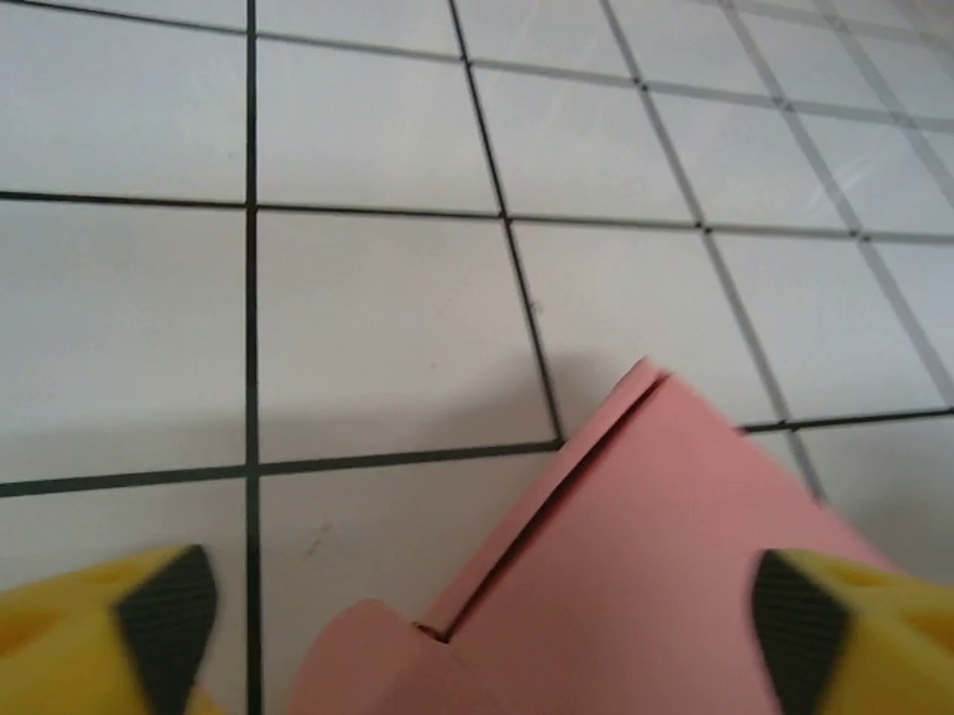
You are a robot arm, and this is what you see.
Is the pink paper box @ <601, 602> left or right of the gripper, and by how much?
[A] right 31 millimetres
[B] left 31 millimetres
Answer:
[A] right 31 millimetres
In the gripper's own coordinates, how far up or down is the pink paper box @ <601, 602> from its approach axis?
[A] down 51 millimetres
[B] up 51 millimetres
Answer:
[A] down 51 millimetres
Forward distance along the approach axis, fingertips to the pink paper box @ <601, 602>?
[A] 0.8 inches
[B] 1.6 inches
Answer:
[B] 1.6 inches
